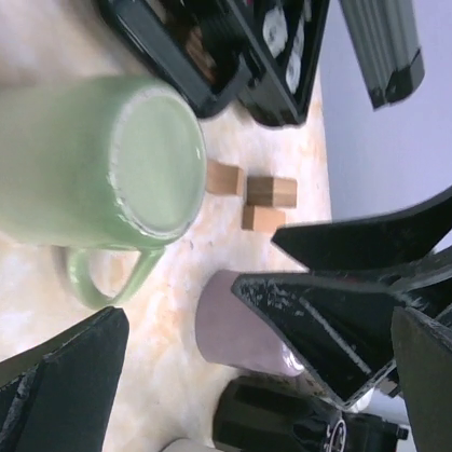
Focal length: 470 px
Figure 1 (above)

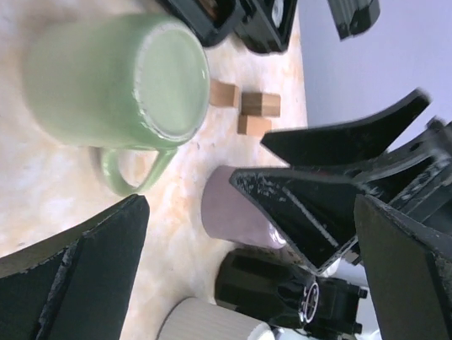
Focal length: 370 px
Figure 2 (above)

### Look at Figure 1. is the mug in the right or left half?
left

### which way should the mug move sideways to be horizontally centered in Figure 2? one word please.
right

